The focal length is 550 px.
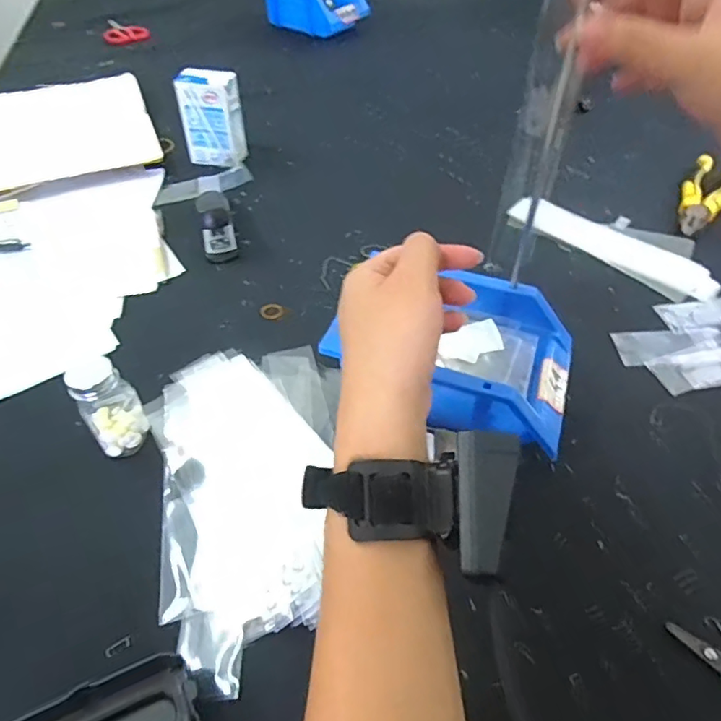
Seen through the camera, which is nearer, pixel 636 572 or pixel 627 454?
pixel 636 572

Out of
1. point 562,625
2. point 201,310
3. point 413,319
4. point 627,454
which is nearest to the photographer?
point 413,319

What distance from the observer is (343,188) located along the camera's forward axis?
693 mm

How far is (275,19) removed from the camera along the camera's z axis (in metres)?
1.036

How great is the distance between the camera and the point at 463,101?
0.809 metres

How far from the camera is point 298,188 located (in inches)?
27.12

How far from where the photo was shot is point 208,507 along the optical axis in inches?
15.55

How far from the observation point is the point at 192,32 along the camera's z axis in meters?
1.003

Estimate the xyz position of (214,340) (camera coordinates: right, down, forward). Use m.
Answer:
(-0.134, -0.018, 0.506)

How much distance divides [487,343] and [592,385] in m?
0.110

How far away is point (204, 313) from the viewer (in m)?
0.530

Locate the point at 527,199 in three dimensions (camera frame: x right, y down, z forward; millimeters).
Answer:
(195, -189, 643)

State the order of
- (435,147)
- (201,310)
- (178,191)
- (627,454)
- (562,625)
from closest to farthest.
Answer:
(562,625), (627,454), (201,310), (178,191), (435,147)

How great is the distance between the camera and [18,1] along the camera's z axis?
6.252 ft

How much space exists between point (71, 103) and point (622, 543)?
0.857 m

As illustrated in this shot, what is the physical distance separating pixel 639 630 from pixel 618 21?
13.89 inches

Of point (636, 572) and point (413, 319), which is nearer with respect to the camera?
point (413, 319)

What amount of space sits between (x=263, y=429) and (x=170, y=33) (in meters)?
0.897

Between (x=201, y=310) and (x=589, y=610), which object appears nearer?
(x=589, y=610)

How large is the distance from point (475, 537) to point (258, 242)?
17.30 inches

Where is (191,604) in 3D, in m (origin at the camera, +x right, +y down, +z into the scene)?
(-0.107, 0.155, 0.348)

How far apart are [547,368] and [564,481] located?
0.088m

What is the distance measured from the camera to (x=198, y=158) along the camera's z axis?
70.0 centimetres
